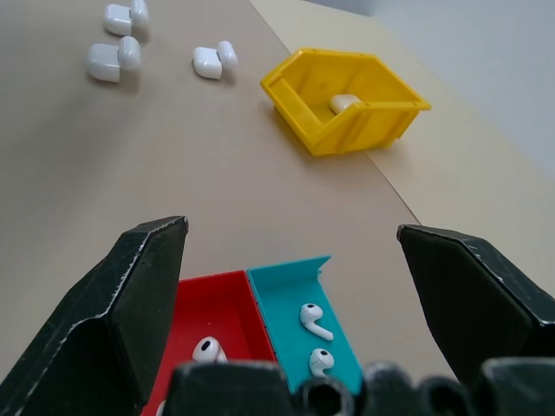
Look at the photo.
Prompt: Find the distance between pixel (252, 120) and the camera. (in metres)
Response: Roughly 0.386 m.

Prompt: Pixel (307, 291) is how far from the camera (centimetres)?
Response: Roughly 26.0 cm.

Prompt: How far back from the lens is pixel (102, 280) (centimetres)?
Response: Roughly 6.2 cm.

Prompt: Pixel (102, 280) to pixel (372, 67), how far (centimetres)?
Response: Roughly 47.1 cm.

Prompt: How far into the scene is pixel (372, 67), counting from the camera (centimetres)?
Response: Roughly 45.4 cm.

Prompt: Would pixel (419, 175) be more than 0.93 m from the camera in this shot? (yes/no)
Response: No.

